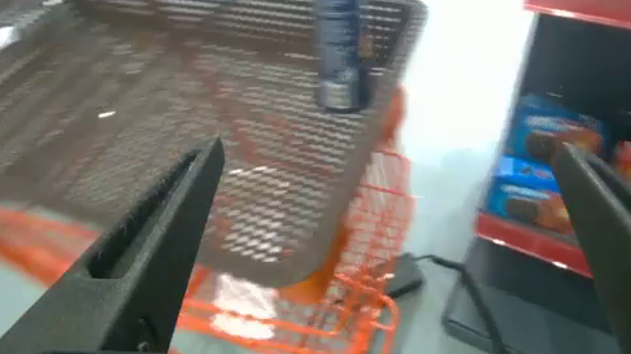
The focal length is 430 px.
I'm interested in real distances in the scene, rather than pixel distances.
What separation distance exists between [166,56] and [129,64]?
4.8cm

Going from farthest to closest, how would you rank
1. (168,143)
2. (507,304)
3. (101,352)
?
(507,304), (168,143), (101,352)

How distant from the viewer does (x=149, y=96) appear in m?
0.534

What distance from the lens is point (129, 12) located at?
60.1 cm

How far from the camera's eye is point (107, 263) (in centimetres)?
8.7

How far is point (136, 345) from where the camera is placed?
8.1cm

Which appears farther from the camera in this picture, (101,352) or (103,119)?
(103,119)

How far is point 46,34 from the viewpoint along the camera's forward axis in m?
0.625

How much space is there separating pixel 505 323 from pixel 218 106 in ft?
2.279

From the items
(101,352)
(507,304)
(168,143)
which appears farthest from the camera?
(507,304)

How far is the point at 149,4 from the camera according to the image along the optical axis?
0.578m

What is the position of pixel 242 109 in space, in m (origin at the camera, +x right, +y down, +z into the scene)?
(-0.083, -0.078, 0.501)

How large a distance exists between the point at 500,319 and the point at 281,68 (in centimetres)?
66.1

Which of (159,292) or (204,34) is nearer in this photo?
(159,292)

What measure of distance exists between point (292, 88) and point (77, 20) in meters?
0.362

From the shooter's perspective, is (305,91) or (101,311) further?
(305,91)

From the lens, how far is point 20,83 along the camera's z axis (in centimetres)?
57.5

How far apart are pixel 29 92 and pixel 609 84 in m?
0.748

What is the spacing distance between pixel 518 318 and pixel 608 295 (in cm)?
85.0

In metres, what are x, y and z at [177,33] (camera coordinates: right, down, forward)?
(-0.185, -0.195, 0.593)

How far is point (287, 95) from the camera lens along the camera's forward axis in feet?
1.645

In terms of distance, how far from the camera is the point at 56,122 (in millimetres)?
522

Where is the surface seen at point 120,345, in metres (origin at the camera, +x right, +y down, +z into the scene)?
(-0.033, 0.029, 0.075)
